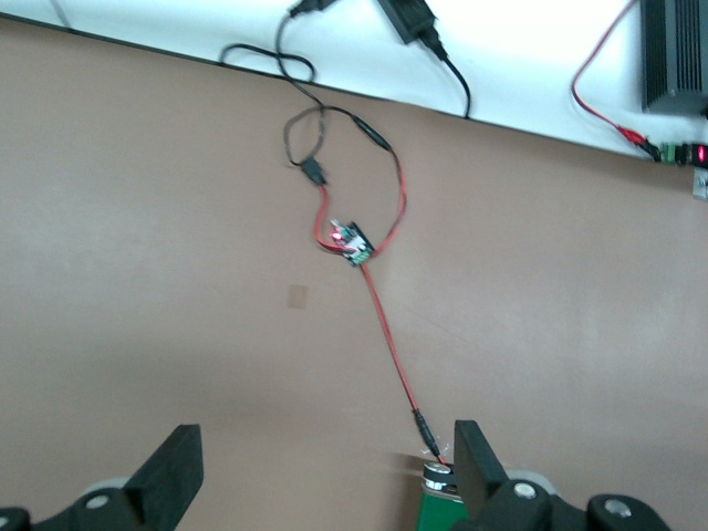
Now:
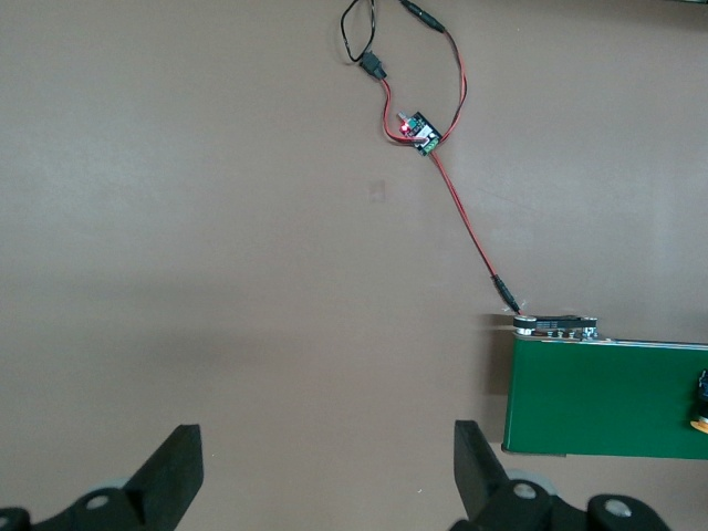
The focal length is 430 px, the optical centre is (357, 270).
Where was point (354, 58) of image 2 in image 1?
[295, 162]
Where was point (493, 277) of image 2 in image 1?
[414, 411]
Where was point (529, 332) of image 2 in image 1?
[439, 487]
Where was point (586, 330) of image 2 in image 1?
hidden
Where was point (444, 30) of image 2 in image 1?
[390, 149]
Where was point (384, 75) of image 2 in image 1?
[323, 182]
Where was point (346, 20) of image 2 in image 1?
[295, 127]
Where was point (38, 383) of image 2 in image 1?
out of view
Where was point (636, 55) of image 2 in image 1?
[583, 198]
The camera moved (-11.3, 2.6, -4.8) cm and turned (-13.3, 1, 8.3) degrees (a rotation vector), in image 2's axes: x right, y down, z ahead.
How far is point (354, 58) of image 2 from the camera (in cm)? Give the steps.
Match in image 1: (295, 162)
Lens distortion: small
Corrected for the turn = (295, 162) rotated by (13.3, -1, -8.3) degrees = (257, 59)
Shift in x = 257 - 354 = -97 px
Pixels from centre = 257 - 357 = -100 px
Depth = (focal length * move right - pixels from centre * move ahead) / shift = (430 * (-11.3) - (-100) * (-4.8)) / (-97) = (-4859 - 480) / (-97) = -5339 / (-97) = 55.0 cm
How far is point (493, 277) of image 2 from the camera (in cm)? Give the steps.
Match in image 1: (414, 411)
Lens distortion: small
Corrected for the turn = (414, 411) rotated by (13.3, -1, -8.3) degrees = (416, 298)
Shift in x = 416 - 493 = -77 px
Pixels from centre = 416 - 357 = 59 px
Depth = (focal length * move right - pixels from centre * move ahead) / shift = (430 * (-11.3) - 59 * (-4.8)) / (-77) = (-4859 - (-283.2)) / (-77) = -4575.8 / (-77) = 59.4 cm
